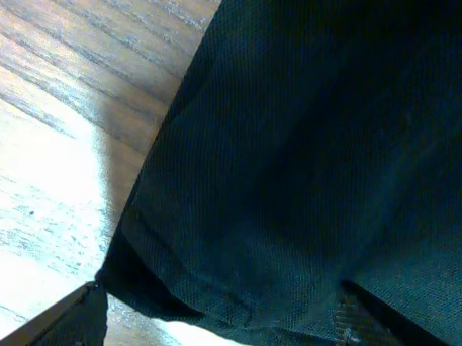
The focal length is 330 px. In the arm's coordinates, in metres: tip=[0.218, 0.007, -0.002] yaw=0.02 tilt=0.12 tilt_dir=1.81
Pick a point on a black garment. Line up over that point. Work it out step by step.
Black garment: pixel (338, 170)
Spot straight below the gripper: (210, 298)
Error right in the image ≈ 0.033 m
Error up in the image ≈ 0.038 m
Image right, in the arm's axes = (cos(yaw), sin(yaw)) = (cos(0.02), sin(0.02)) = (1.000, 0.020)
Image up, in the arm's axes = (-sin(yaw), cos(yaw)) = (-0.020, 1.000)
Move = error right × image right + error up × image up = 0.033 × (1.000, 0.020) + 0.038 × (-0.020, 1.000) = (0.032, 0.039) m
Target = tip + move = (0.218, 0.007) + (0.032, 0.039) = (0.250, 0.046) m
Length of the move = √(0.032² + 0.039²) = 0.050 m
Lined up before moving (within 0.02 m)? 0.050 ≥ 0.02, so no
